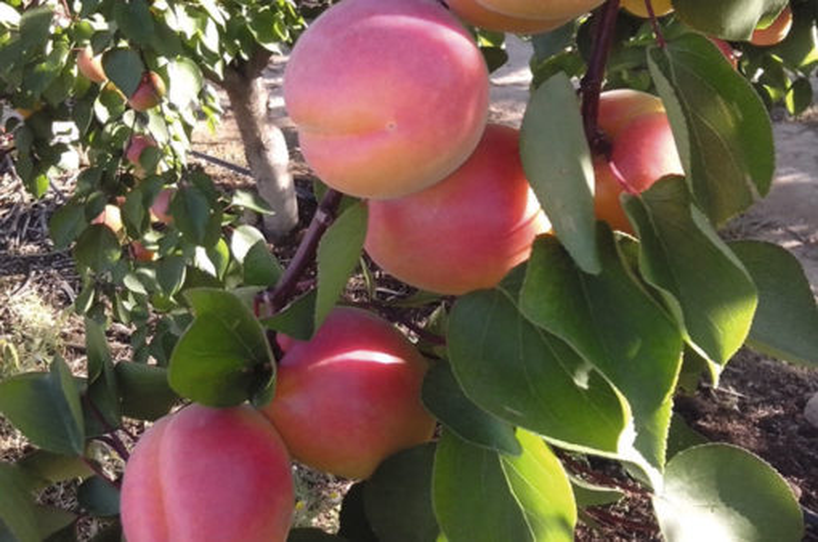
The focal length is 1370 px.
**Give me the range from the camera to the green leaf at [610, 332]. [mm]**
~391 mm

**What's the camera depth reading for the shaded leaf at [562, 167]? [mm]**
~383 mm

